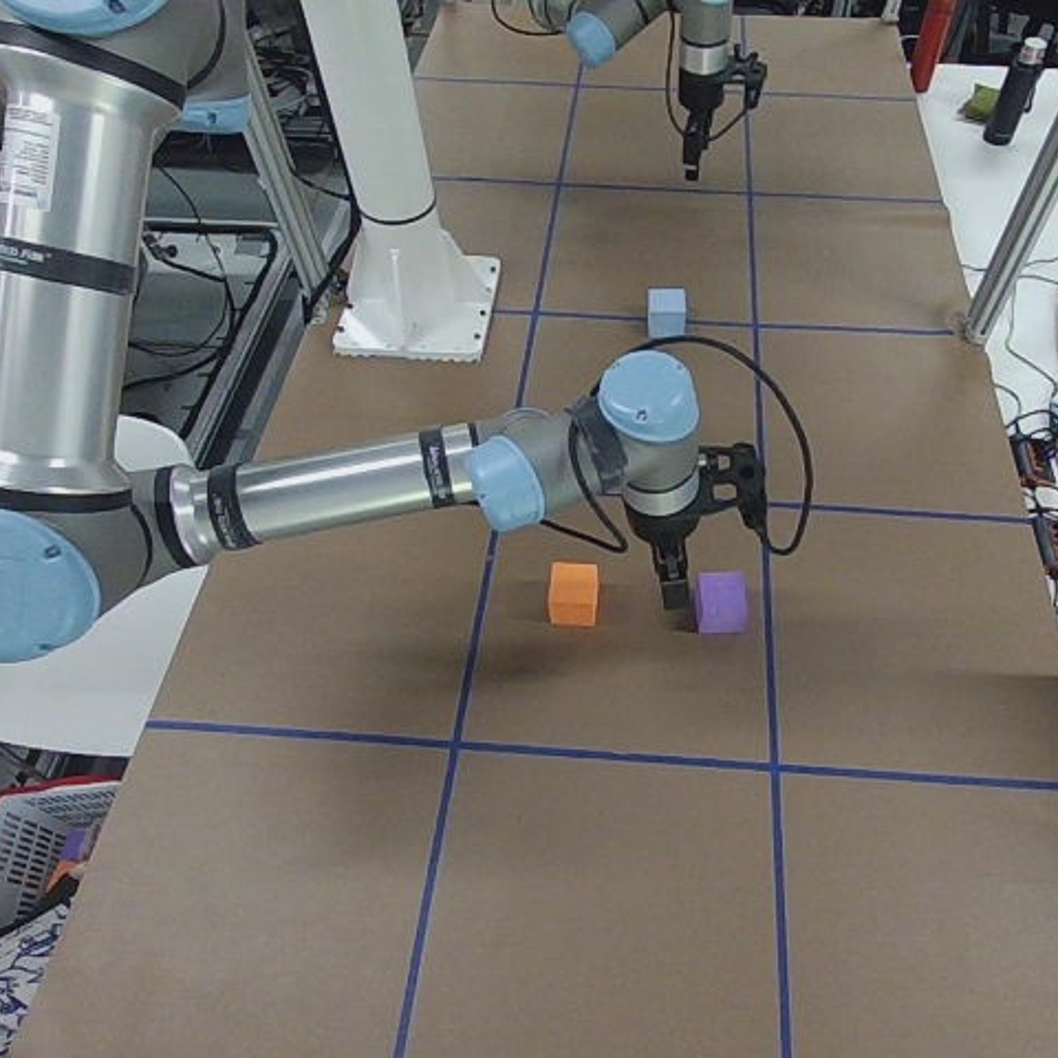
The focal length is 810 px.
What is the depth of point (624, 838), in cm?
95.6
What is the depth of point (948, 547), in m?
1.188
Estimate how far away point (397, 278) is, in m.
1.348
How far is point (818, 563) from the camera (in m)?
1.176
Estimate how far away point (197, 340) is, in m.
2.452
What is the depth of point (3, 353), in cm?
55.0
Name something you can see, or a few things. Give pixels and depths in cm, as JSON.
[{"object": "black water bottle", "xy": [1017, 95], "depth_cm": 191.2}, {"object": "purple foam block", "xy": [721, 596], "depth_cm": 107.2}, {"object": "small electronics board", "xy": [1052, 514], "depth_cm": 129.9}, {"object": "red fire extinguisher", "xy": [933, 34], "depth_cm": 200.2}, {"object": "white plastic basket", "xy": [16, 849], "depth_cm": 160.9}]
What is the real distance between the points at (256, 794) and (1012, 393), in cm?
139.7
